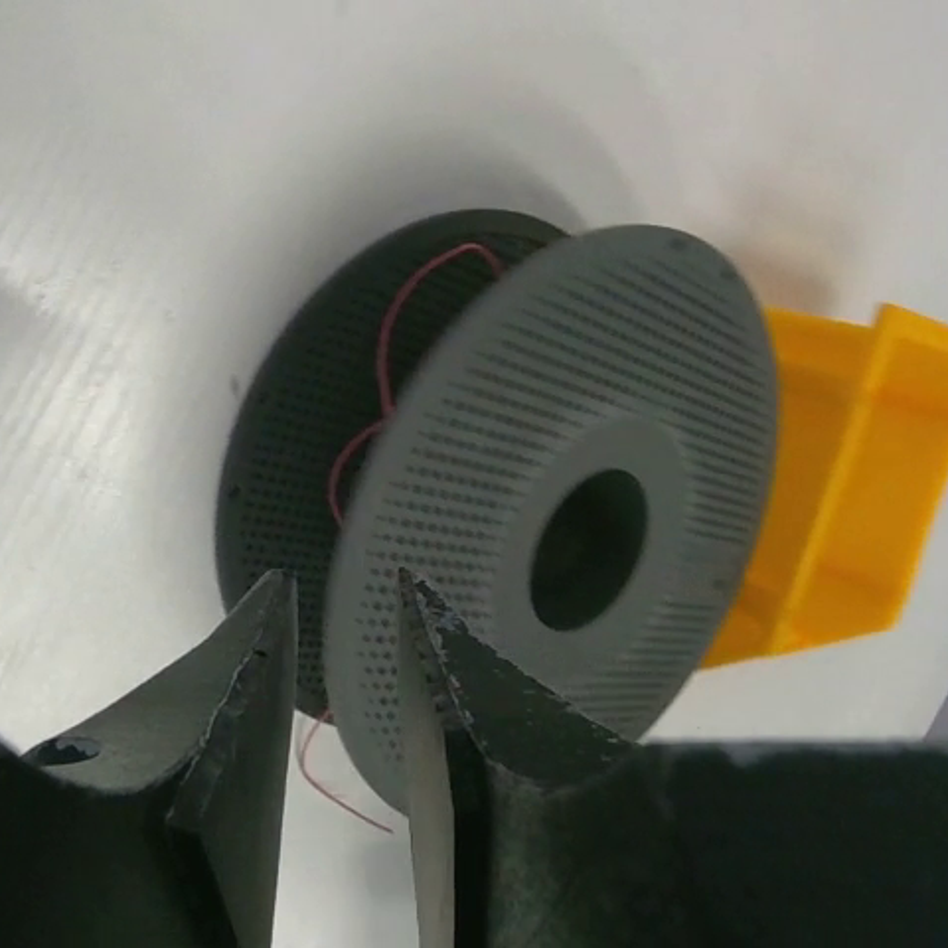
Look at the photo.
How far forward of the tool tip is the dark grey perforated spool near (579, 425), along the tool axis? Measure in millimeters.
89
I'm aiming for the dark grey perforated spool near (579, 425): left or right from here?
right
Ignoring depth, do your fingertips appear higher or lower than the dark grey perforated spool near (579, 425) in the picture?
lower
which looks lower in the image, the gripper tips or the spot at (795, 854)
the spot at (795, 854)
